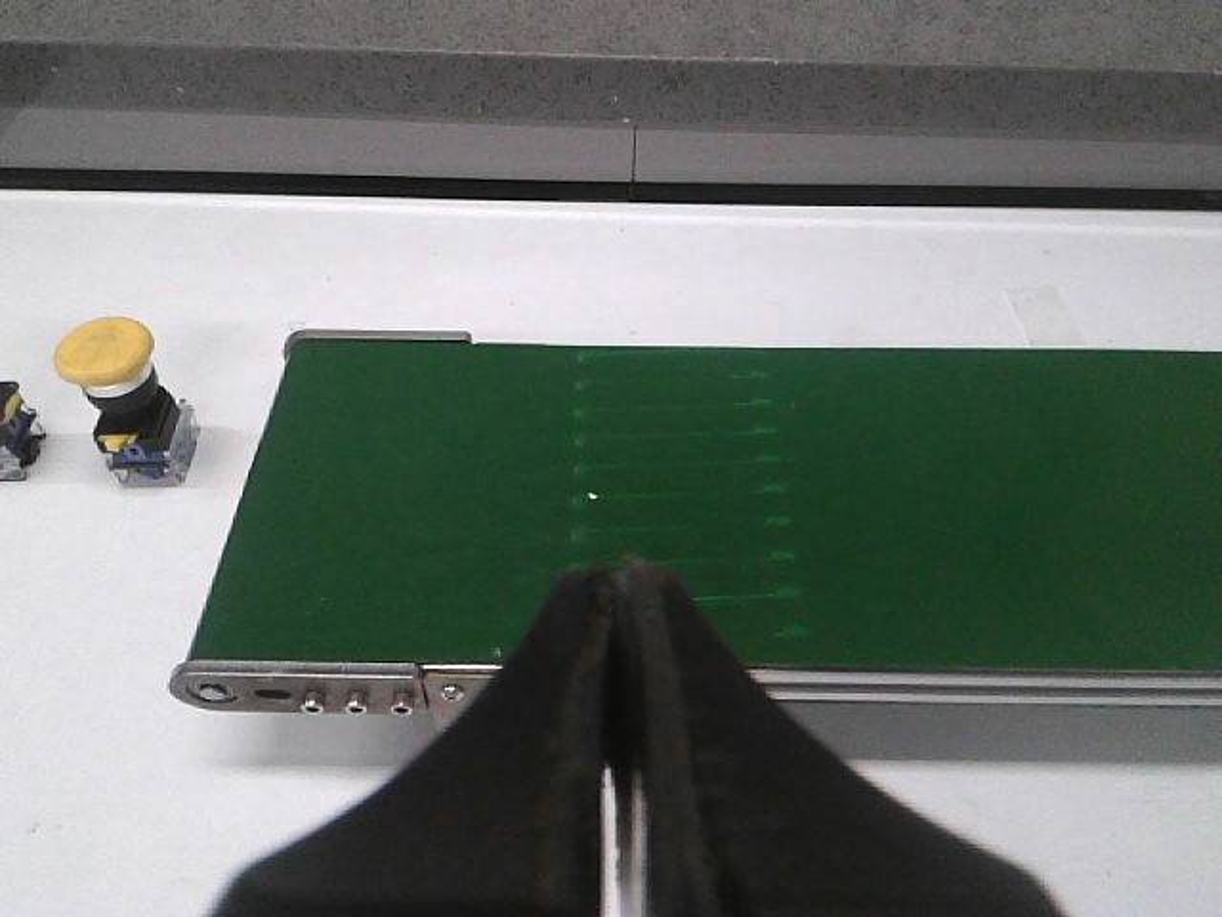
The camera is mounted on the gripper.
* **lens-to-yellow button distance:** 0.388 meters
* **the yellow button_width:** 0.037 meters
